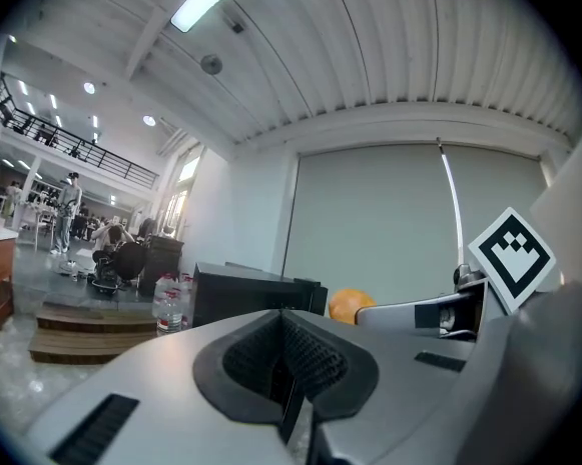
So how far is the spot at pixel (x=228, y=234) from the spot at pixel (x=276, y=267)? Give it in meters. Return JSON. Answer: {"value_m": 0.90}
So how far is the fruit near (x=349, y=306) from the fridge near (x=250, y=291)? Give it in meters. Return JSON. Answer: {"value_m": 0.34}
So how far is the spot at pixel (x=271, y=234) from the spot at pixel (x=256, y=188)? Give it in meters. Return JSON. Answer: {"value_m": 0.77}
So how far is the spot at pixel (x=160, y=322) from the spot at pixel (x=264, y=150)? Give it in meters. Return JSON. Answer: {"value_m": 2.68}
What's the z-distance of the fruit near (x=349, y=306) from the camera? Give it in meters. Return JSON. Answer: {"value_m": 0.16}
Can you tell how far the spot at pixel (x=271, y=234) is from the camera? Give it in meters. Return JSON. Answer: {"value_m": 1.75}
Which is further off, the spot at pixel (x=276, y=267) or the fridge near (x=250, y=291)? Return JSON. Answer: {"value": "spot at pixel (x=276, y=267)"}
